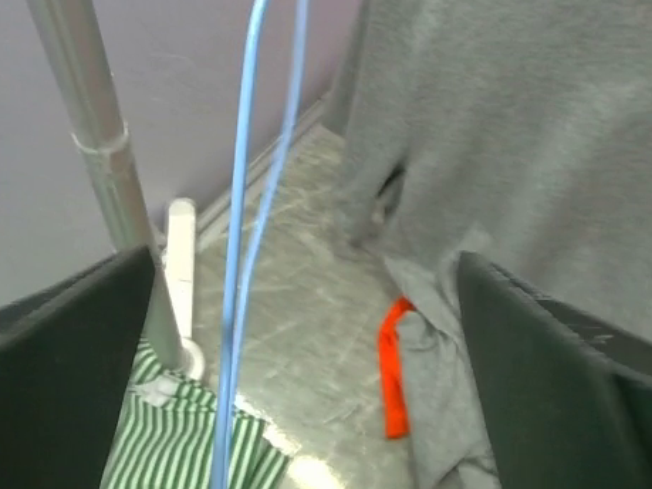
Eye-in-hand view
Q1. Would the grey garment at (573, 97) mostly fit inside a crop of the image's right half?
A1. yes

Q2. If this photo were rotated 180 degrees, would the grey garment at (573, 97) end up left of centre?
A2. yes

